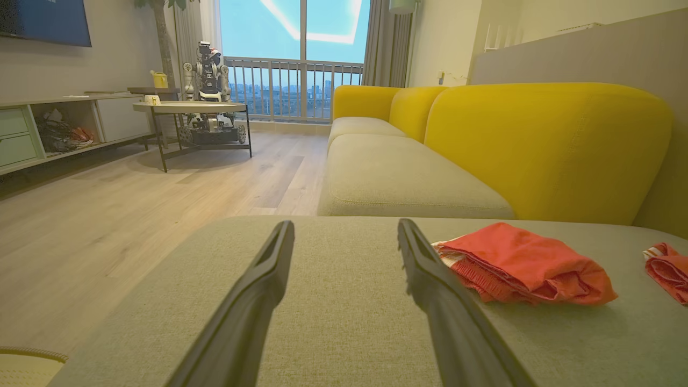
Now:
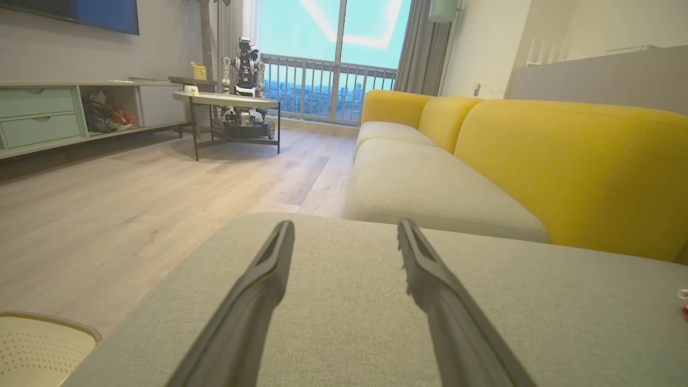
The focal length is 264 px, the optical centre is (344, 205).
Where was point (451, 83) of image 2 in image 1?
[416, 74]
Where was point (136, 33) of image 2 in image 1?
[88, 45]
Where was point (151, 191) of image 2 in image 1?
[119, 208]
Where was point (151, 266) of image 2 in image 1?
[124, 285]
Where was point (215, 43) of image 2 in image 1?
[174, 49]
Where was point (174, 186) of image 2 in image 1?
[143, 201]
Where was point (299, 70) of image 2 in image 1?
[264, 71]
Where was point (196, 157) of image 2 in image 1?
[165, 168]
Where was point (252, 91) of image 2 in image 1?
[218, 96]
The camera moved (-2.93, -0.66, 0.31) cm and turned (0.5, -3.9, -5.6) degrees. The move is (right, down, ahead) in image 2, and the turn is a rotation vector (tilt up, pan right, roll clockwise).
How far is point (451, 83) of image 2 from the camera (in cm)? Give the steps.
Match in image 1: (416, 74)
Lens distortion: small
Without the rotation = (416, 74) rotated by (-0.5, 3.9, 5.6) degrees = (448, 83)
Disparity in x = 448 - 451 = -3 px, too small to triangulate
Depth ~ 298.1 cm
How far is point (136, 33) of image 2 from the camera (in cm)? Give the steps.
Match in image 1: (88, 45)
Lens distortion: too large to triangulate
Depth ~ 219.6 cm
